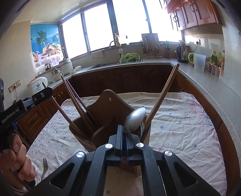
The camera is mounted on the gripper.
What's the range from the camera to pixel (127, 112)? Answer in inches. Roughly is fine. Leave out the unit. 6
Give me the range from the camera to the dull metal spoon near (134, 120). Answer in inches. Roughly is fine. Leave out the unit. 4
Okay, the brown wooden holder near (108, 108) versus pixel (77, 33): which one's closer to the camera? brown wooden holder near (108, 108)
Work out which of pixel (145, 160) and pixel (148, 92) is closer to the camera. pixel (145, 160)
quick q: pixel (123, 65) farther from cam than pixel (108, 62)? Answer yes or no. No.
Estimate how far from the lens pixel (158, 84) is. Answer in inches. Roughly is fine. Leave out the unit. 44
